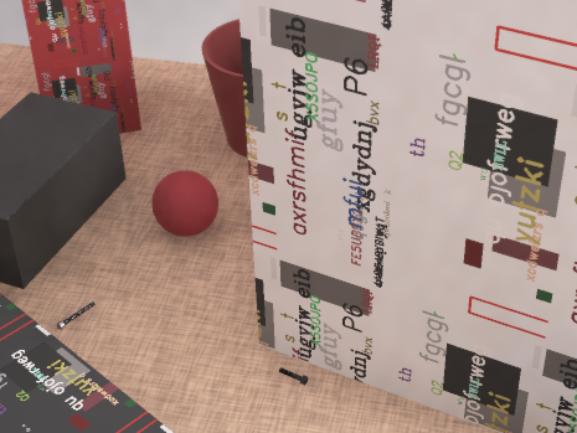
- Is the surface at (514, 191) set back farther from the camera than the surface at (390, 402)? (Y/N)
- N
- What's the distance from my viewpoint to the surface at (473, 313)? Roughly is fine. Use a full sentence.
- The distance from the camera to the surface at (473, 313) is 57cm.
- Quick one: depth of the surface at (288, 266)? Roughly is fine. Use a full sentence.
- The surface at (288, 266) lies at roughly 62cm from the camera.
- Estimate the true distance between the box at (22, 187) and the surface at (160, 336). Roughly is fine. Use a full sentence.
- The vector from the box at (22, 187) to the surface at (160, 336) has a length of 13cm.
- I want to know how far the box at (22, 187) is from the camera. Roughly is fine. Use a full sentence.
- The camera depth at the box at (22, 187) is 71cm.
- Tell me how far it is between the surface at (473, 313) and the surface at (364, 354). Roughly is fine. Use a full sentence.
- The estimated distance from the surface at (364, 354) to the surface at (473, 313) is 8cm.
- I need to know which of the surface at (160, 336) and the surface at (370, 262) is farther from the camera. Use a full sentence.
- Seen from the camera, of the surface at (160, 336) and the surface at (370, 262) the further one is the surface at (160, 336).
